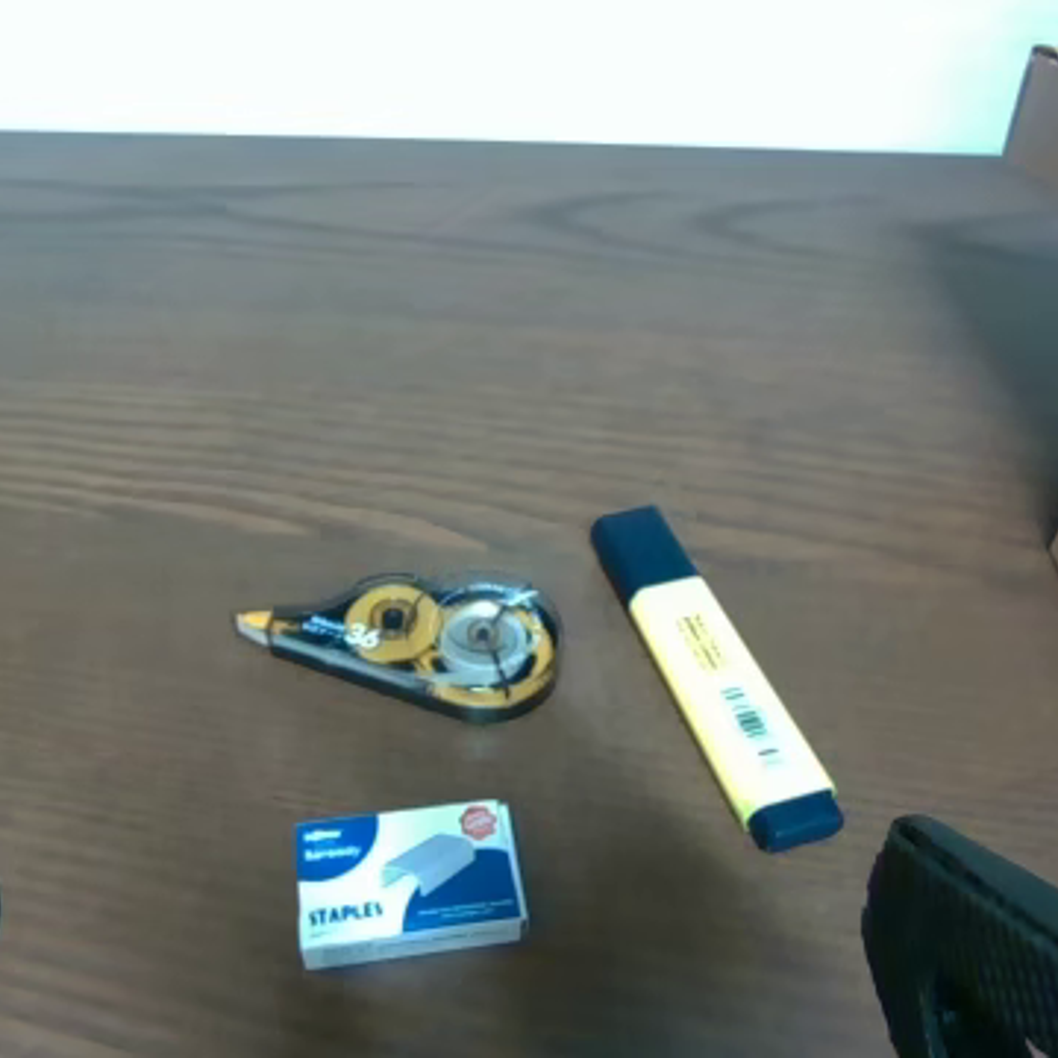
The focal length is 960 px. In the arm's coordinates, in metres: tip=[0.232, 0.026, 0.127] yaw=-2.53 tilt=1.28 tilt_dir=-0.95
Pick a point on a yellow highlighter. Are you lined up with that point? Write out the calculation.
Yellow highlighter: at (777, 783)
Where the gripper would land if it went straight down: below the image
Error right in the image ≈ 0.086 m
Error up in the image ≈ 0.086 m
Image right, in the arm's axes = (cos(yaw), sin(yaw)) = (cos(-2.53), sin(-2.53)) = (-0.819, -0.574)
Image up, in the arm's axes = (-sin(yaw), cos(yaw)) = (0.574, -0.819)
Move = error right × image right + error up × image up = 0.086 × (-0.819, -0.574) + 0.086 × (0.574, -0.819) = (-0.021, -0.120) m
New position = tip + move = (0.232, 0.026) + (-0.021, -0.120) = (0.211, -0.094) m
Distance to move = √((-0.021)² + (-0.120)²) = 0.122 m
Lined up (within 0.02 m)? 0.122 ≥ 0.02, so no
